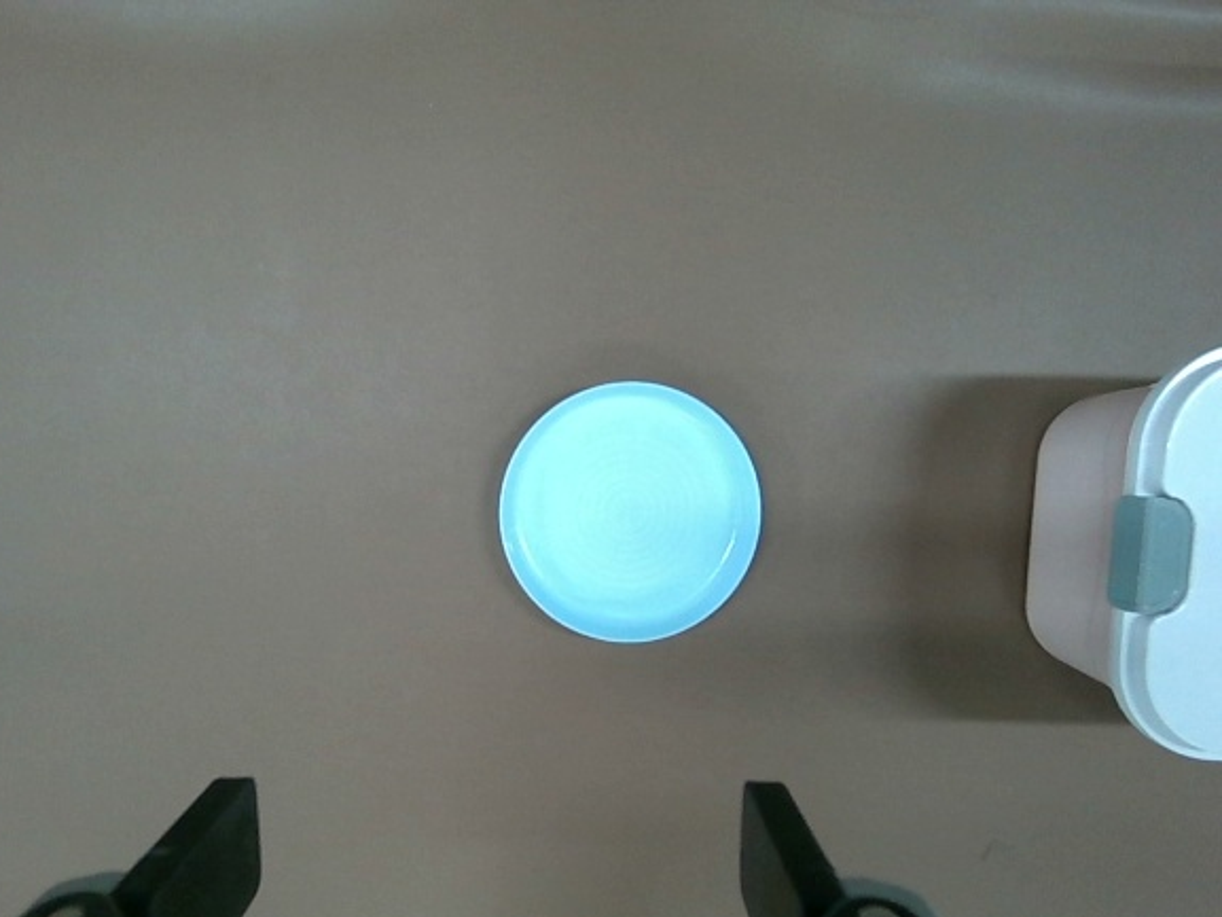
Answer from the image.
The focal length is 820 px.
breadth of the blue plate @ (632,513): 7.4 in.
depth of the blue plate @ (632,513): 23.6 in.
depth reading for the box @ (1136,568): 17.8 in.
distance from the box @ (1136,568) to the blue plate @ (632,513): 12.0 in.
